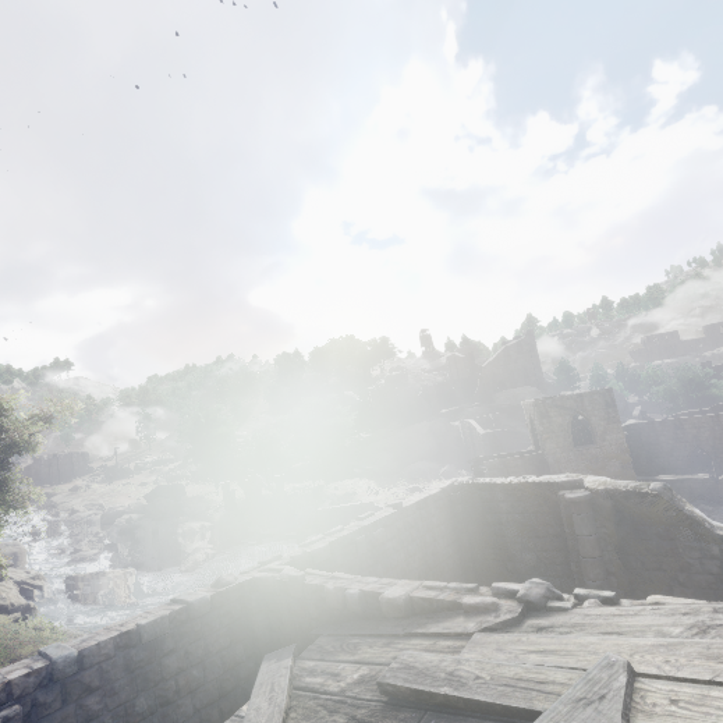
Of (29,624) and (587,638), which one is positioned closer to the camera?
(587,638)

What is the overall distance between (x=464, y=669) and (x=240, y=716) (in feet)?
12.5

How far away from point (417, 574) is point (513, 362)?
235 ft

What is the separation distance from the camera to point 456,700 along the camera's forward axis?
501cm

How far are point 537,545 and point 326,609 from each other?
980 centimetres

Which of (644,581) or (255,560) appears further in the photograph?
(255,560)

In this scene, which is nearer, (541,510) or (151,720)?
(151,720)

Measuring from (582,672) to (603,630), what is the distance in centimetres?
90

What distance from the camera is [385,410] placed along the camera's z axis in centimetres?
7845

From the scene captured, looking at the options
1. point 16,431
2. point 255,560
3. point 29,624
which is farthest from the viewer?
point 255,560

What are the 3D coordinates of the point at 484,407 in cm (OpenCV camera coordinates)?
(2049, 829, 7713)

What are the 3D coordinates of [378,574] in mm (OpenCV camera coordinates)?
(455, 6422, 13214)

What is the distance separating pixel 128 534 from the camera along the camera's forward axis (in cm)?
5094

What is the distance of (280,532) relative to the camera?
156 ft

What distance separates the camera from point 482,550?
16860 millimetres

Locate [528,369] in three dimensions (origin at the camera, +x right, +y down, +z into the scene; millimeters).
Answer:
(29354, 2002, 81434)

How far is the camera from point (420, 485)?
53546 mm

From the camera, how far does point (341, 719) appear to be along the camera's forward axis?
223 inches

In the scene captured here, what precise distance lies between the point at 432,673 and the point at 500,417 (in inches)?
2523

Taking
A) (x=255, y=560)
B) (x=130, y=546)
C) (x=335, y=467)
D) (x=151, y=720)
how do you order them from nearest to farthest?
1. (x=151, y=720)
2. (x=255, y=560)
3. (x=130, y=546)
4. (x=335, y=467)

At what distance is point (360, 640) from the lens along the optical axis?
763cm

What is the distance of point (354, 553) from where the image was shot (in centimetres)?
1272

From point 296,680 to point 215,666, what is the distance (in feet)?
9.47
